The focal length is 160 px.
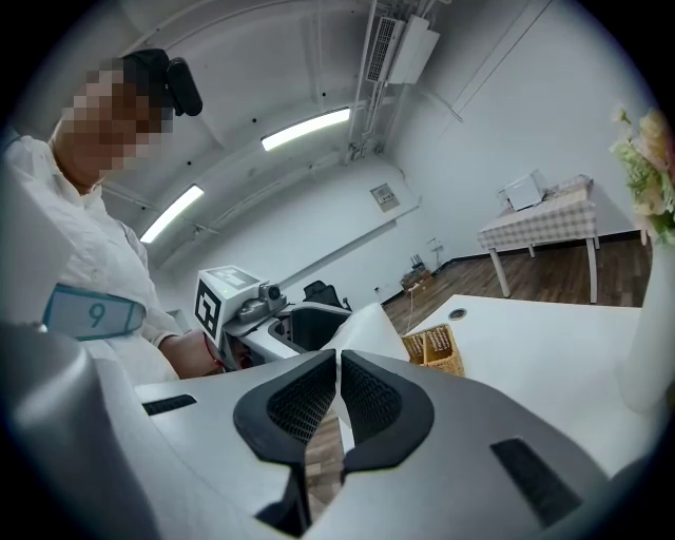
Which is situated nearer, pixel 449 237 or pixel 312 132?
pixel 312 132

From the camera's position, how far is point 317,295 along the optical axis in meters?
2.203

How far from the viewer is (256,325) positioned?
154 millimetres

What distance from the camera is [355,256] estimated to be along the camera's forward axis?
10.023 feet

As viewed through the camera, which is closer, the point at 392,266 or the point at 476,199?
the point at 476,199

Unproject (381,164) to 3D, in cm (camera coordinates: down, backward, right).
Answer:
(-236.2, -305.7, 94.2)

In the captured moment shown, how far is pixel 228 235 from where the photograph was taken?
2.803 metres

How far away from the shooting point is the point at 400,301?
9.464ft

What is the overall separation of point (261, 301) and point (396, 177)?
3818mm

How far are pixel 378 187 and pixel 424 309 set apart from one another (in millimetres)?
2528

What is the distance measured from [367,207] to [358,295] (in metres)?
1.774

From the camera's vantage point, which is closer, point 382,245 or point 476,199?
point 476,199

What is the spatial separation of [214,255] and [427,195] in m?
4.455

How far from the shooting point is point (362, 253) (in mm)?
3063

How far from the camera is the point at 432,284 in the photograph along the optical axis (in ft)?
8.944

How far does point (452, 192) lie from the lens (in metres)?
2.189

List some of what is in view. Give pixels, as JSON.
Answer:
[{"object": "thin white tissue", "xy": [367, 321]}]

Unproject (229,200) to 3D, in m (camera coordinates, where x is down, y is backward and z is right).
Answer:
(-1.297, -2.458, -1.994)
